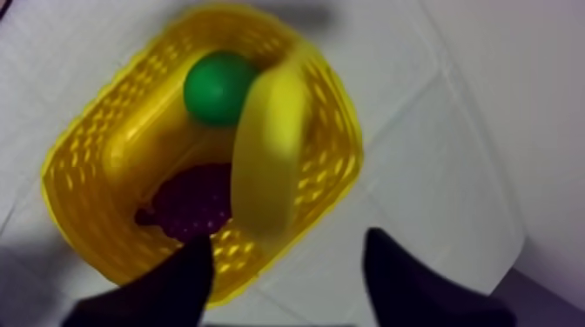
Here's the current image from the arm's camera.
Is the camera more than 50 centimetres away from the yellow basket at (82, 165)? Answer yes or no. no
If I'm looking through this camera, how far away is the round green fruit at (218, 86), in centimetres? ~24.1 centimetres
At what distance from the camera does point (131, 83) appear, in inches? ~7.7 inches
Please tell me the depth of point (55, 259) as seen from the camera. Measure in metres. ~0.277 metres
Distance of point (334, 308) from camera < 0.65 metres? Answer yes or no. yes
